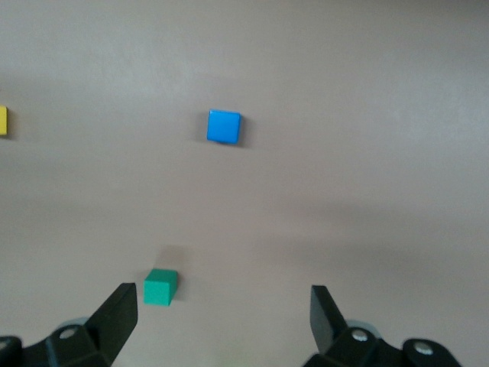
For the TCP to aim directly at the blue block seen at (223, 128), the required in-plane correction is 0.023 m left and 0.114 m up.
The distance from the camera to the blue block seen at (223, 128) is 0.482 m.
